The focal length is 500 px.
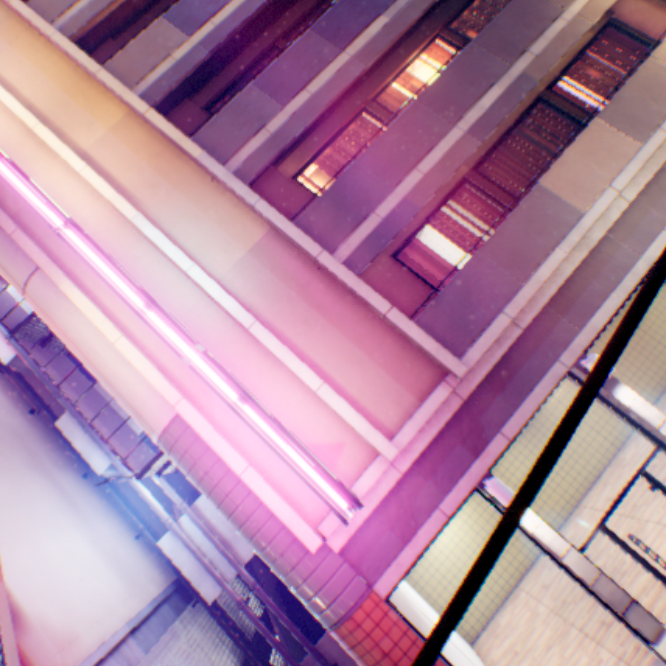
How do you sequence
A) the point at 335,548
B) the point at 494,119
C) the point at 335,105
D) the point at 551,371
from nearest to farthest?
1. the point at 335,548
2. the point at 551,371
3. the point at 494,119
4. the point at 335,105

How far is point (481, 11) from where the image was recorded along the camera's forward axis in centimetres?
1337

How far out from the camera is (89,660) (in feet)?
30.4

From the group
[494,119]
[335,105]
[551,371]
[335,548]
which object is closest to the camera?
[335,548]

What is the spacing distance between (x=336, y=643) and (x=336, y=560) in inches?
227

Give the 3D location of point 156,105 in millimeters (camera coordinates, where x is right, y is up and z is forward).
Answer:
(-4152, 5364, 10832)

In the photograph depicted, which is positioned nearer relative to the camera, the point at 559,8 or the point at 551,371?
the point at 551,371

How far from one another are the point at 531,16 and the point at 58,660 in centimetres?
1619

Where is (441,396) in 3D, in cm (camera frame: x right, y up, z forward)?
(190, -109, 950)

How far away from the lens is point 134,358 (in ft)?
30.6

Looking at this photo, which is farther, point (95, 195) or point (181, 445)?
point (95, 195)

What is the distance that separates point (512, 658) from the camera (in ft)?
44.2

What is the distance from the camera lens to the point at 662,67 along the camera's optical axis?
11.1m

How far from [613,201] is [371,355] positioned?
19.0 ft

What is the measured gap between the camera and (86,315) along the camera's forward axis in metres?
9.49

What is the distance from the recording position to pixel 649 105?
429 inches

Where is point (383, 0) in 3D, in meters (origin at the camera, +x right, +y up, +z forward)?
(1.18, 7.95, 11.42)

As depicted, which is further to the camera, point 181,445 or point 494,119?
point 494,119

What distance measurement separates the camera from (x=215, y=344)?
32.0 feet

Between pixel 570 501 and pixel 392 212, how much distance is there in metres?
11.5

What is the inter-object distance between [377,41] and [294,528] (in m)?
10.5

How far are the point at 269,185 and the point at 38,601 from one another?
992 centimetres

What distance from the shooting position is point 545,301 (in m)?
10.0
